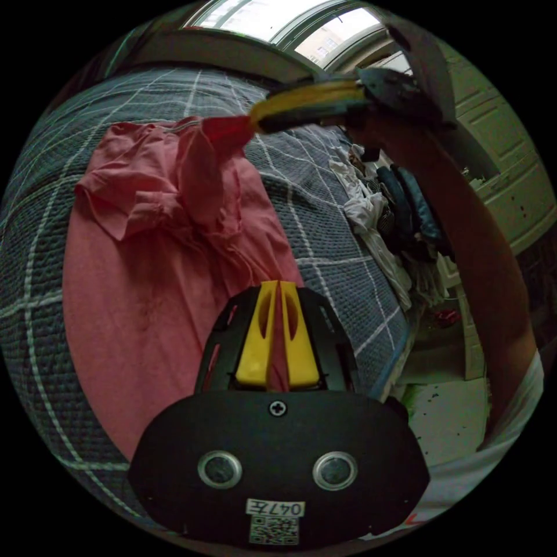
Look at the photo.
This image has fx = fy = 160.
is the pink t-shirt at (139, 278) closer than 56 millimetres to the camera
no
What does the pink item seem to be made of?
It seems to be made of soft fabric.
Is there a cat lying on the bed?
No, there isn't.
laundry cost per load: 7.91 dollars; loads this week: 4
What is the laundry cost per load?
The laundry cost per load is 7.91 dollars.
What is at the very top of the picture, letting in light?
It is a window.
